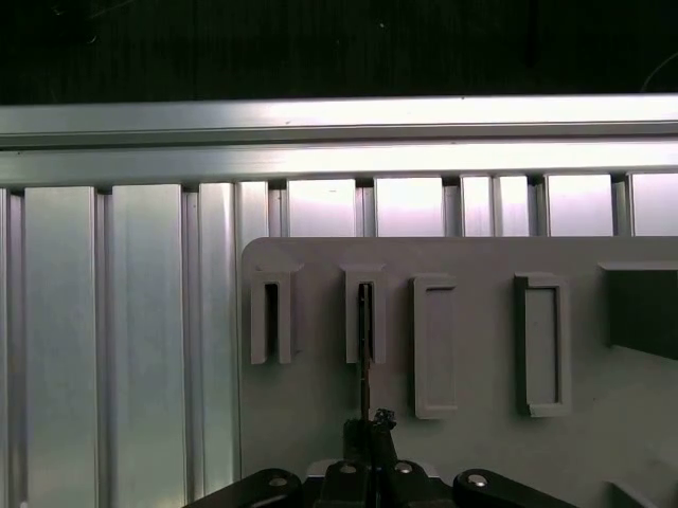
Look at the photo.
> Work out how far the spot at [78, 19] is from the spot at [216, 425]. (Unit: inches) Number only.
46.1
> Work out how far the spot at [531, 79] is from the spot at [326, 124]. (Unit: inches) Number only.
40.3
> Work out how far the spot at [334, 261] is from the spot at [166, 131]. (Unit: inches) Number only.
3.8
